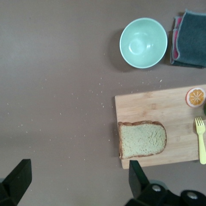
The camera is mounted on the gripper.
Question: Please report the distance between the lens and the surface at 39,72. (in millimetres)
Answer: 471 mm

Question: Work out how far the orange slice at pixel 196,97 is from the camera's viewpoint. (in millimetres)
Answer: 496 mm

Question: The board at pixel 160,107 — depth, in millimetres?
Answer: 502 mm

Question: distance camera the yellow fork at pixel 200,139
(in millimetres)
Answer: 525 mm

Question: Need the farther of the surface at 26,59 and the surface at 194,195 from the camera.
Answer: the surface at 26,59

Question: Work out which of the surface at 4,70 and the surface at 122,166 is closer to the camera.
Answer: the surface at 4,70

Question: What is the true 3D distance from the board at pixel 160,107 to the orange slice at pixel 196,97, in millimetres?
Answer: 105 mm

